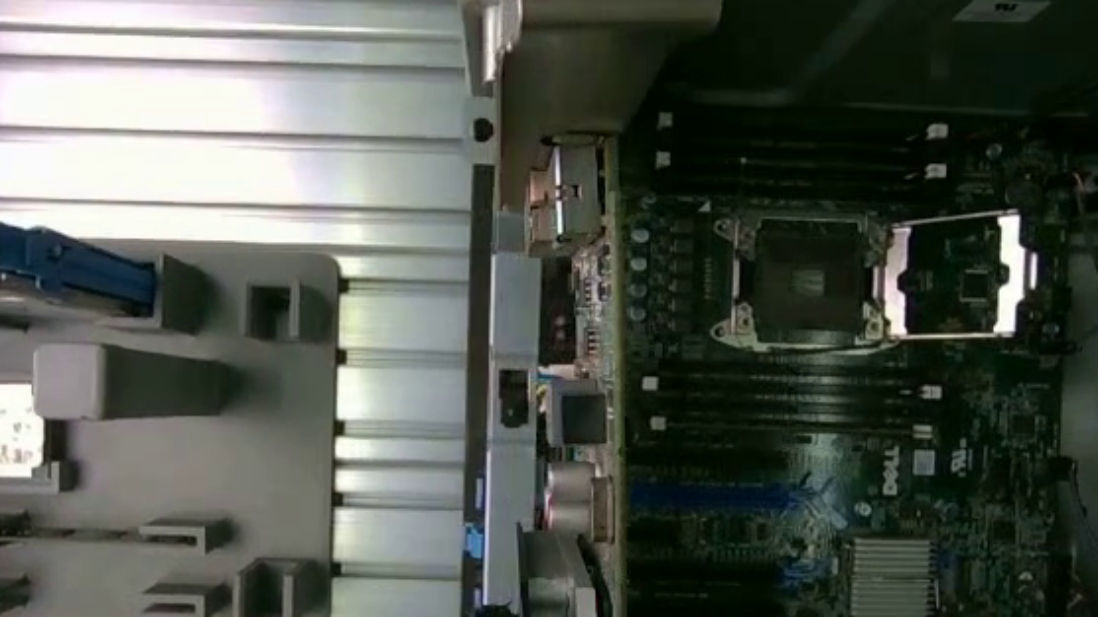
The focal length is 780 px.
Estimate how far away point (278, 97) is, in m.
0.43
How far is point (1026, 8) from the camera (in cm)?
30.5
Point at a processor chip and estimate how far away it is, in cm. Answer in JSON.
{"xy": [0, 428], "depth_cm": 41.4}
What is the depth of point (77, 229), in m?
0.43
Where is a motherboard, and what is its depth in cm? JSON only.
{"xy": [821, 316], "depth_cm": 41.5}
